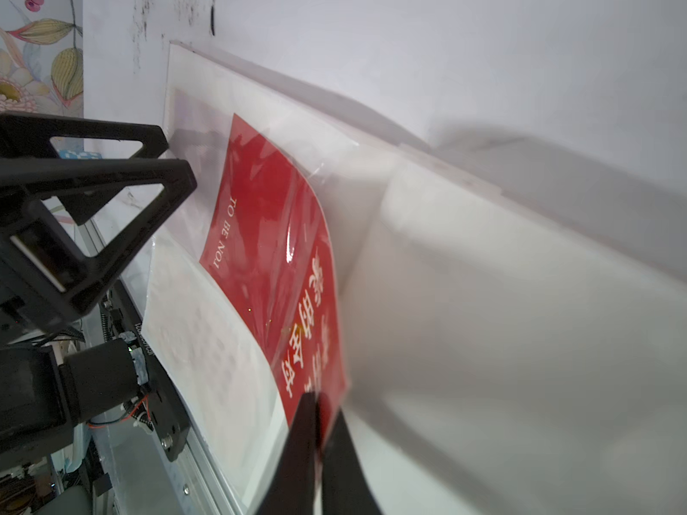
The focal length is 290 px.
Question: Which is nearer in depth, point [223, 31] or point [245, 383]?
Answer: point [223, 31]

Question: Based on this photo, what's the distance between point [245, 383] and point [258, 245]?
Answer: ~8.6 cm

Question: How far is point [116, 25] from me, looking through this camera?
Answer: ~23.4 cm

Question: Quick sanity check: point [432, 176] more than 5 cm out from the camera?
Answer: yes

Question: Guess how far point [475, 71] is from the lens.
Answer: ~8.3 cm

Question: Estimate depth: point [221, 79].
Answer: ~14.3 cm

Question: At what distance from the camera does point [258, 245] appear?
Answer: ~13.4 cm

